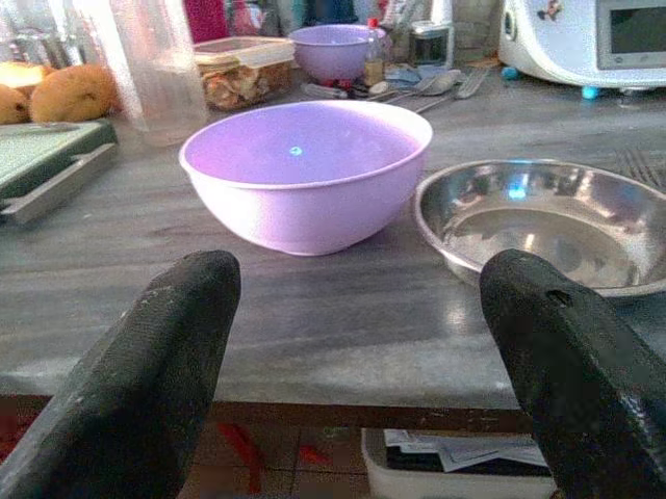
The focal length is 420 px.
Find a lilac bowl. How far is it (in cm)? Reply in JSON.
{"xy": [364, 160], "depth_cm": 27.9}
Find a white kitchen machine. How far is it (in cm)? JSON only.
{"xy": [593, 46], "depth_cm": 45.6}
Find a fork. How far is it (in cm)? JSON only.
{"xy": [635, 166], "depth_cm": 31.7}
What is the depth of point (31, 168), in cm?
35.1
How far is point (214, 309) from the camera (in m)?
0.084
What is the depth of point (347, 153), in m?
0.287
